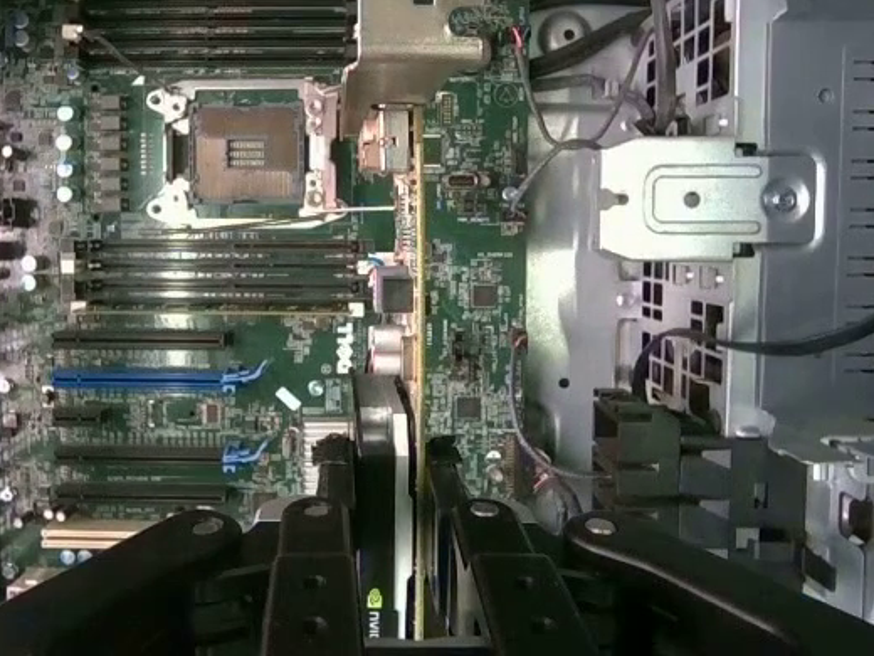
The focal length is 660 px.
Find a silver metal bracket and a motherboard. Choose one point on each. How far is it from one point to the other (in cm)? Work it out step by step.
Silver metal bracket: pixel (679, 197), depth ≈ 25.7 cm
Motherboard: pixel (209, 256), depth ≈ 34.1 cm
Offset in the image plane ≈ 20.3 cm
Depth offset = 34.1 - 25.7 = 8.4 cm
Total distance = sqrt(offset in the image plane^2 + depth offset^2) = sqrt(20.3^2 + 8.4^2) = 22.0 cm
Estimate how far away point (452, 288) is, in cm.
34.1
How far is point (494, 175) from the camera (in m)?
0.338
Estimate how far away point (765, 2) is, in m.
0.255
